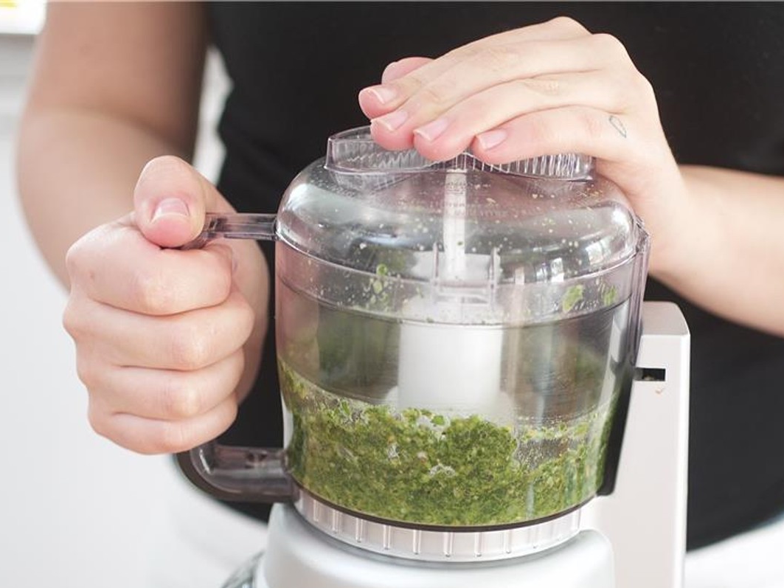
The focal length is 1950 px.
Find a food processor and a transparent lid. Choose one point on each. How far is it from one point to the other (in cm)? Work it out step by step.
Food processor: pixel (453, 476), depth ≈ 71.1 cm
Transparent lid: pixel (458, 236), depth ≈ 68.0 cm
Difference in the image plane ≈ 8.5 cm
Depth difference = 71.1 - 68.0 = 3.1 cm
Total distance = sqrt(difference in the image plane^2 + depth difference^2) = sqrt(8.5^2 + 3.1^2) = 9.0 cm
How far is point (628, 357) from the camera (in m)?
0.74
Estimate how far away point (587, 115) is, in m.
0.71
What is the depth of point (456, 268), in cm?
68.0
